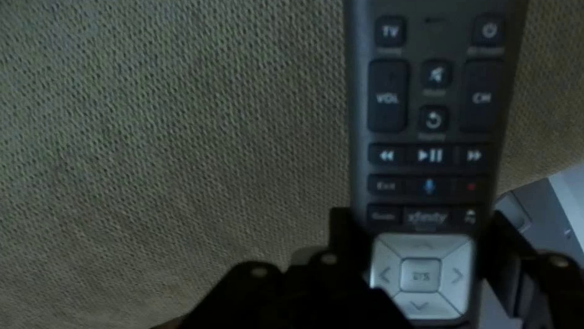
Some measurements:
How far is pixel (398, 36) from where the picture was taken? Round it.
12 centimetres.

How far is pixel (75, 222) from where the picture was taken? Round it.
26 centimetres.

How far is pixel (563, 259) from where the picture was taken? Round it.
12 centimetres.

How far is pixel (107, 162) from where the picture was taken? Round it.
24 centimetres.

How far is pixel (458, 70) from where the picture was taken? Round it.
12 centimetres.

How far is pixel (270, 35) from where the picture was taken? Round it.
22 centimetres.

